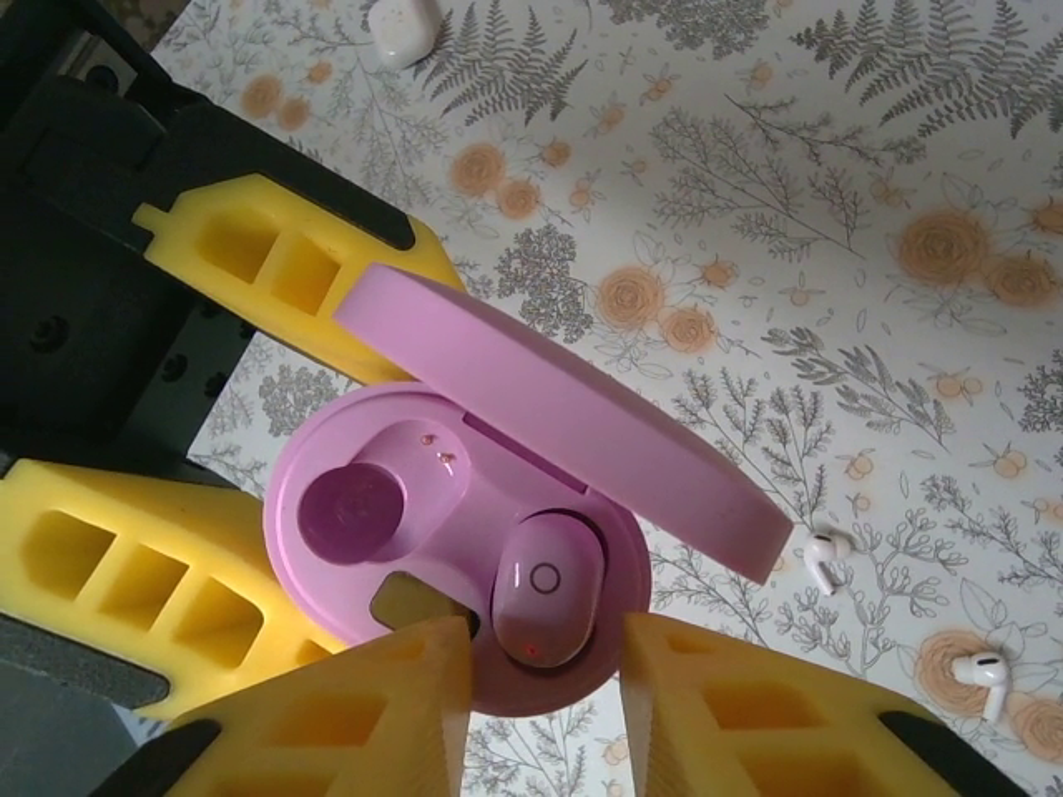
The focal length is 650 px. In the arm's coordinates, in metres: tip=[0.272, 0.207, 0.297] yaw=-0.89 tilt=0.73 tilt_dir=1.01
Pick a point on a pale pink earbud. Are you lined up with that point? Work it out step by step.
Pale pink earbud: at (548, 590)
Where the gripper would land if lowered vertically: (544, 645)
Error right in the image ≈ 0.003 m
Error up in the image ≈ 0.008 m
Image right, in the arm's axes = (cos(yaw), sin(yaw)) = (cos(-0.89), sin(-0.89)) = (0.629, -0.777)
Image up, in the arm's axes = (-sin(yaw), cos(yaw)) = (0.777, 0.629)
Move = error right × image right + error up × image up = 0.003 × (0.629, -0.777) + 0.008 × (0.777, 0.629) = (0.008, 0.003) m
Goal = tip + move = (0.272, 0.207) + (0.008, 0.003) = (0.280, 0.210) m
Length of the move = √(0.008² + 0.003²) = 0.009 m
Lined up (within 0.02 m)? 0.009 < 0.02, so yes
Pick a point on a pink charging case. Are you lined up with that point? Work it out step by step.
Pink charging case: at (333, 440)
Where the gripper would land if lowered vertically: (544, 645)
Error right in the image ≈ -0.027 m
Error up in the image ≈ 0.029 m
Image right, in the arm's axes = (cos(yaw), sin(yaw)) = (cos(-0.89), sin(-0.89)) = (0.629, -0.777)
Image up, in the arm's axes = (-sin(yaw), cos(yaw)) = (0.777, 0.629)
Move = error right × image right + error up × image up = -0.027 × (0.629, -0.777) + 0.029 × (0.777, 0.629) = (0.006, 0.039) m
Goal = tip + move = (0.272, 0.207) + (0.006, 0.039) = (0.278, 0.246) m
Length of the move = √(0.006² + 0.039²) = 0.039 m
Lined up (within 0.02 m)? 0.039 ≥ 0.02, so no
